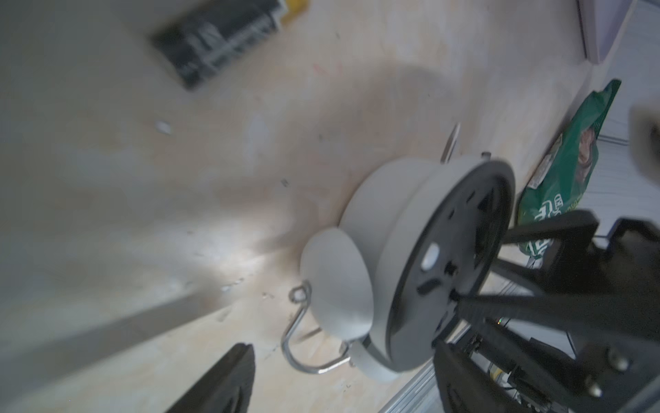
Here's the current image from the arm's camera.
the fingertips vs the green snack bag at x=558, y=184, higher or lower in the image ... lower
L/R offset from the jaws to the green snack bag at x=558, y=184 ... right 308 millimeters
